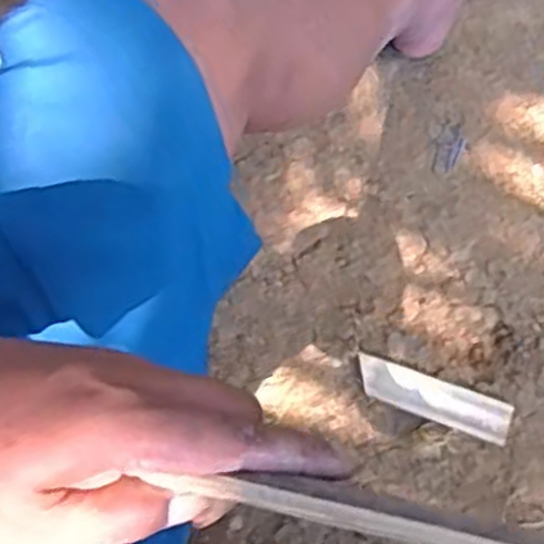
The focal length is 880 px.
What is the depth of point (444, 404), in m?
0.782
